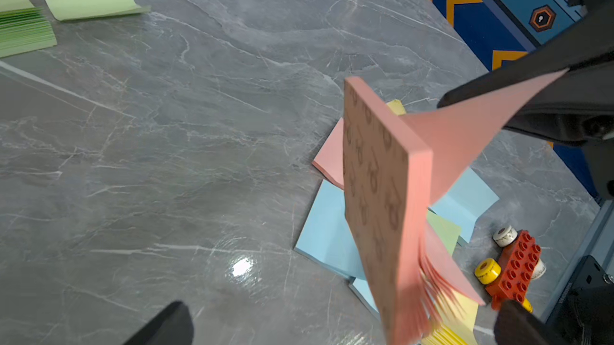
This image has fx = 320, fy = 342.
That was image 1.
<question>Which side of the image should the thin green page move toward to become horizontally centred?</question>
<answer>Right.</answer>
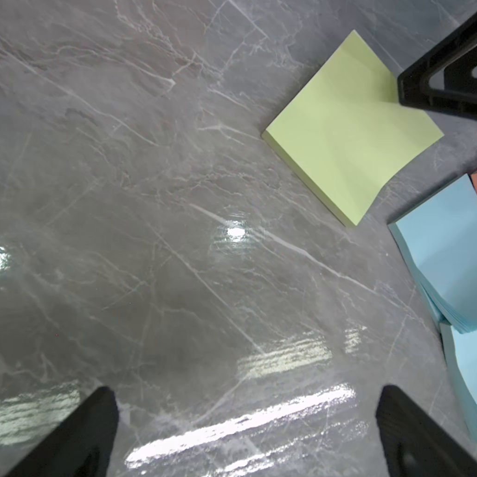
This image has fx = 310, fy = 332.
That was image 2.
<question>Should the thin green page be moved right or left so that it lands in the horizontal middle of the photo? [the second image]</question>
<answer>Left.</answer>
